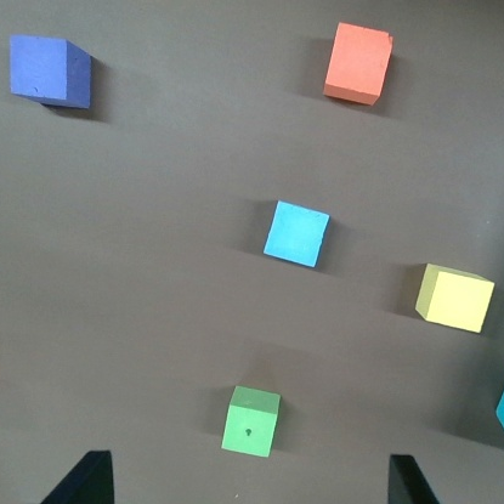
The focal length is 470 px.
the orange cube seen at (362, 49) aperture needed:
59mm
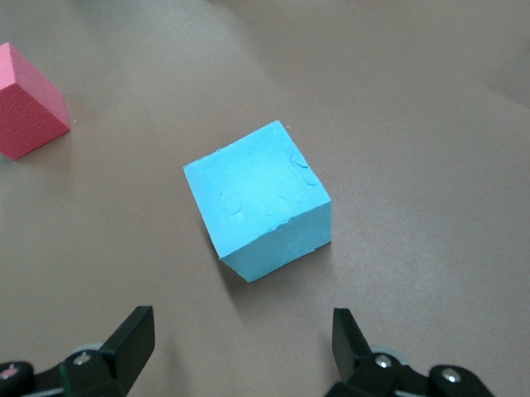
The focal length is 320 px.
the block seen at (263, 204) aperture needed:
60mm
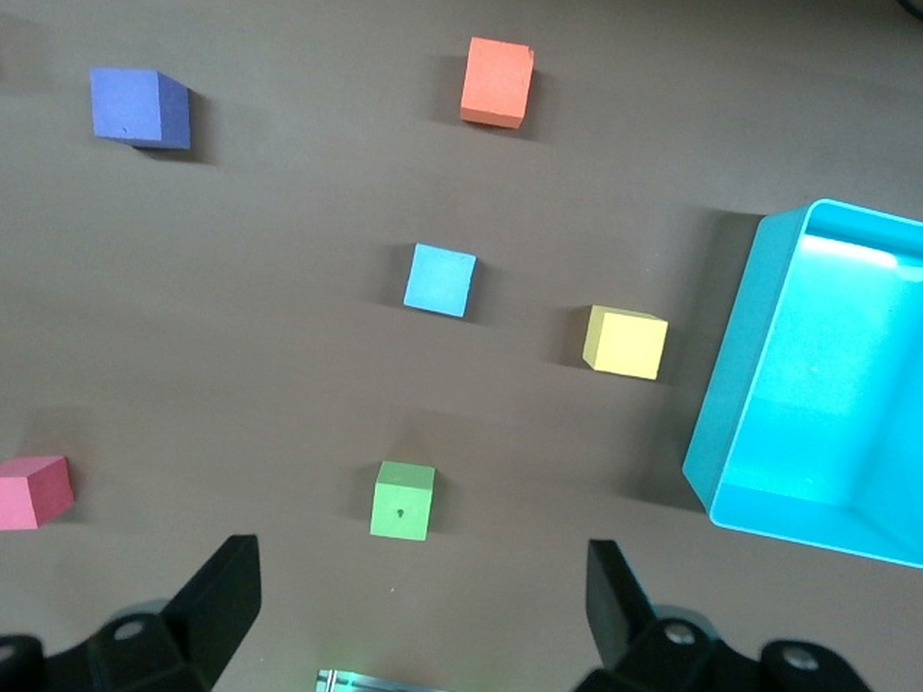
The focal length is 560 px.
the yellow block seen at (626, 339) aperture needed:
76mm
